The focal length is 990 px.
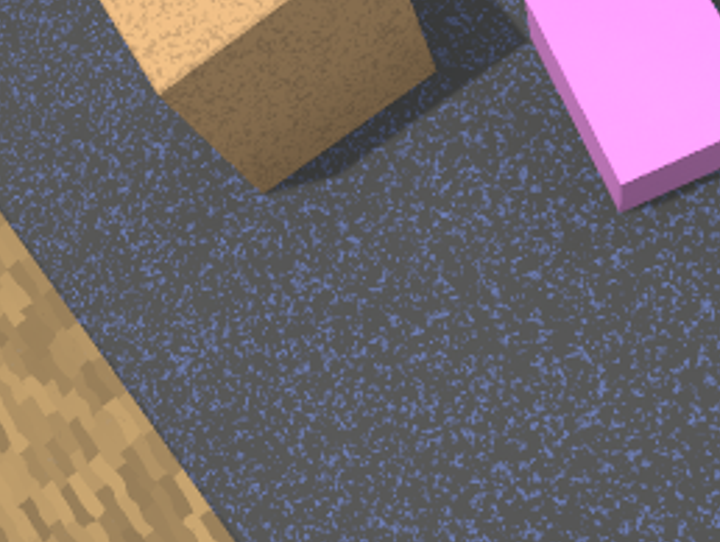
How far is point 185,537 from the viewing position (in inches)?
37.47

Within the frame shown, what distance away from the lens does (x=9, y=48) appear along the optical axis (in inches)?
12.84

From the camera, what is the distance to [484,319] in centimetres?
26.7

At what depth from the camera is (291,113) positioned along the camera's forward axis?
0.261m

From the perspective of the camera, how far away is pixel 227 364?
281mm
